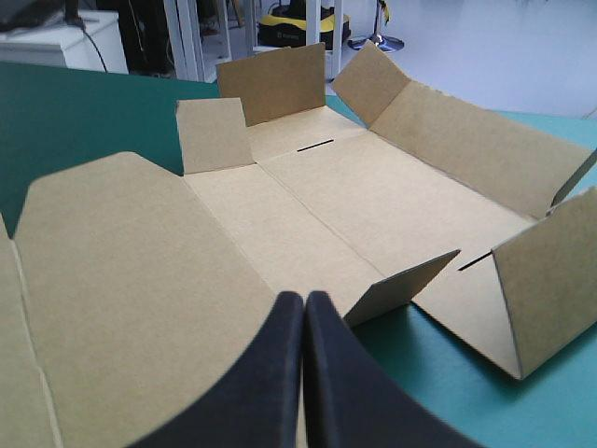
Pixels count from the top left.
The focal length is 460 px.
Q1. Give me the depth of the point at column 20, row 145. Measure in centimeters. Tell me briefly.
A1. 62.8 centimetres from the camera.

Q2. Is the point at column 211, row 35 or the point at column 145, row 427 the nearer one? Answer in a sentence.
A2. The point at column 145, row 427 is closer to the camera.

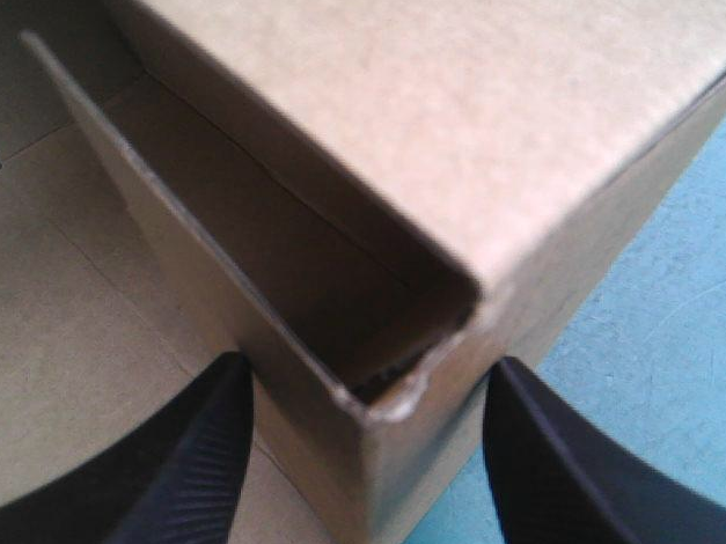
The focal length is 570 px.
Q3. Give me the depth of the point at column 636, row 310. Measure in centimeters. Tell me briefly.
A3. 26.9 centimetres from the camera.

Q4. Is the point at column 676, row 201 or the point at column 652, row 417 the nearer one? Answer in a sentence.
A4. The point at column 652, row 417 is closer to the camera.

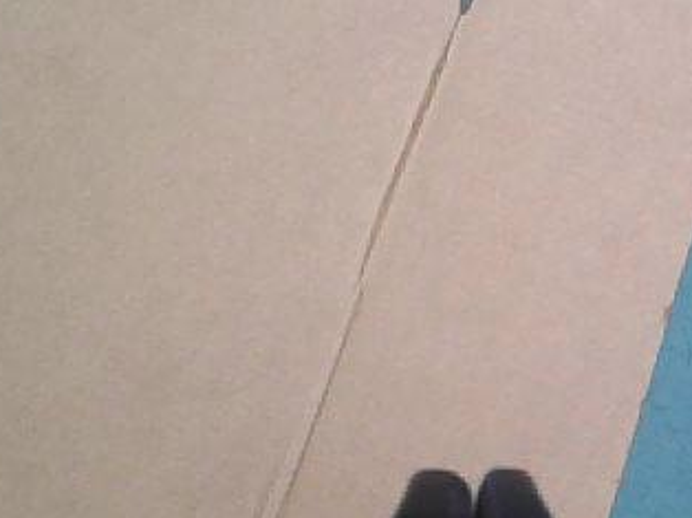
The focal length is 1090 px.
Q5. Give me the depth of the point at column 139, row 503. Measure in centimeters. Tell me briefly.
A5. 33.3 centimetres from the camera.

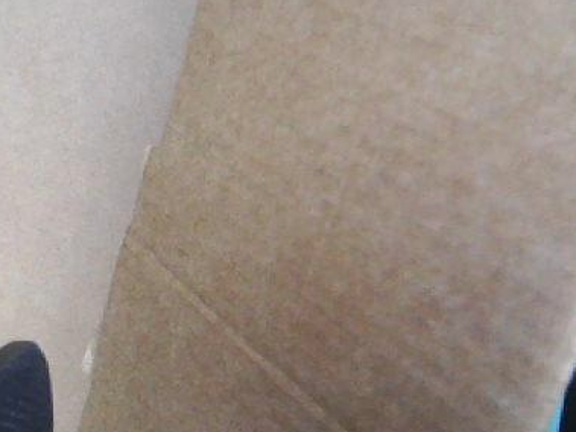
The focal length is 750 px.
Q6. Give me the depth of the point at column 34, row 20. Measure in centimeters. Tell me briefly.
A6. 20.9 centimetres from the camera.

